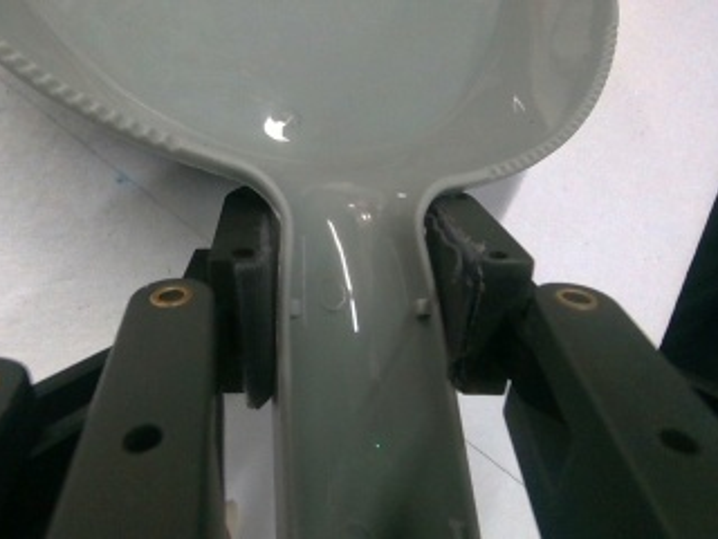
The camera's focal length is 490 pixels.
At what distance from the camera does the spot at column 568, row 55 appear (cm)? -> approx. 13.4 centimeters
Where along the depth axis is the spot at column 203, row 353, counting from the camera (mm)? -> approx. 62 millimeters
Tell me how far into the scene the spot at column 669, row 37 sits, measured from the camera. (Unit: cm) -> approx. 20.2 centimeters
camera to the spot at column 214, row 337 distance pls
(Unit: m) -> approx. 0.066 meters
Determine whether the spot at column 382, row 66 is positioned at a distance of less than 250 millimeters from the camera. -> yes
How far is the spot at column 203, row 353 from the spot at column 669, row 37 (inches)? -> approx. 8.8 inches
